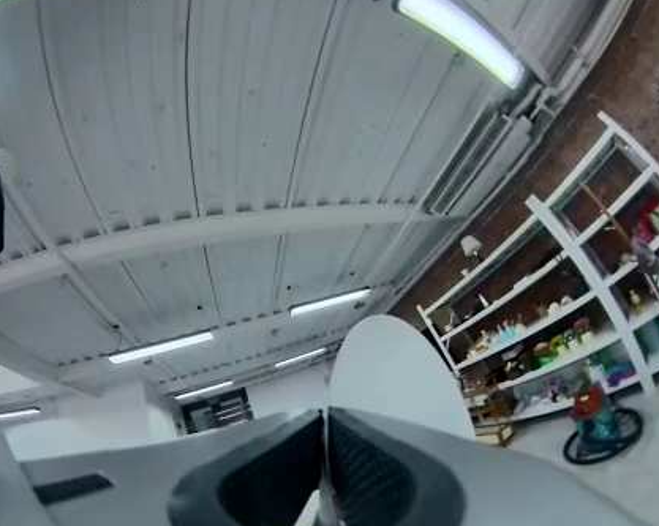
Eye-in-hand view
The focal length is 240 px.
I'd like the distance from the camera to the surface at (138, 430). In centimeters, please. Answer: 272.4 centimeters
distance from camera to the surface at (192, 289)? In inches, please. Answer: 90.2 inches
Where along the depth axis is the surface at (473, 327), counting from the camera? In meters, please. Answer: 2.929 meters
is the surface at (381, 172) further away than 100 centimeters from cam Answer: yes
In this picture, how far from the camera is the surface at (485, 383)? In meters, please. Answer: 2.291 meters
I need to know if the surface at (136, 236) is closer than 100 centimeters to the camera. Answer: no
